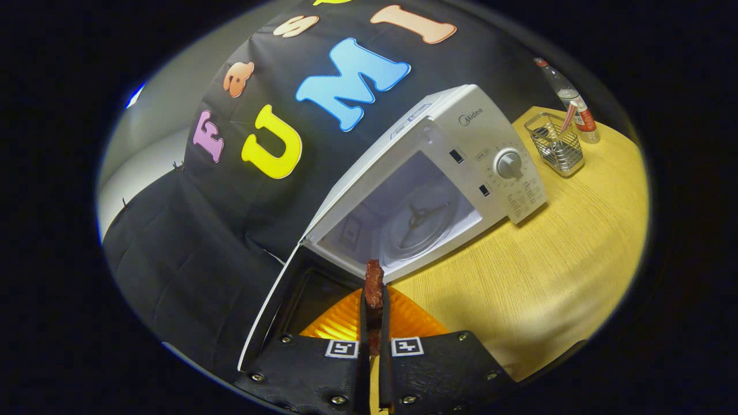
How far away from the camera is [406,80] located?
1.363 ft

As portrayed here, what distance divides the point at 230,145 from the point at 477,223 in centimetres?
103.3

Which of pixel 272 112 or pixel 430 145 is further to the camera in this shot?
pixel 272 112

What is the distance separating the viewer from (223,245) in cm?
76.4

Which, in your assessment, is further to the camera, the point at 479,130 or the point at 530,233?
the point at 530,233

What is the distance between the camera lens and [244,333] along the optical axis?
1.848ft

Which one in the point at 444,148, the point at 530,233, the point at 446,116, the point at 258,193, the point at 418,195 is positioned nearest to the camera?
the point at 446,116

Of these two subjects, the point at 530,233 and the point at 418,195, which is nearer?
the point at 530,233

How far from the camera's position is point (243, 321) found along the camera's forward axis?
608 mm

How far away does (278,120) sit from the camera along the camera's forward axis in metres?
0.584

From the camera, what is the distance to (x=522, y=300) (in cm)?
17.2

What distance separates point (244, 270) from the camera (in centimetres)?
78.7

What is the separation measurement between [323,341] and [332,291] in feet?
0.899

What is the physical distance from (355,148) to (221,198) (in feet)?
2.724

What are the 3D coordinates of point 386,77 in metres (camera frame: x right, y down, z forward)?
(0.036, -0.474, 0.420)

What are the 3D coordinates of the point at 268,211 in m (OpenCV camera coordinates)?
(-0.517, -0.018, 0.829)

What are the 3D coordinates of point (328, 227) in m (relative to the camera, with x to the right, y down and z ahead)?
(-0.070, 0.023, 0.281)

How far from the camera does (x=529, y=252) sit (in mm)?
209

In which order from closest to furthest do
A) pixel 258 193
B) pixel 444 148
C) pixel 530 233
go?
pixel 444 148 → pixel 530 233 → pixel 258 193

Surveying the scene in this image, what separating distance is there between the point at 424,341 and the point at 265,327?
9.36 inches

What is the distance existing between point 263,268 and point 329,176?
2.279 feet

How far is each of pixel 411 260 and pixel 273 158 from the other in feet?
2.325

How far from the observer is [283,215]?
83.4 cm
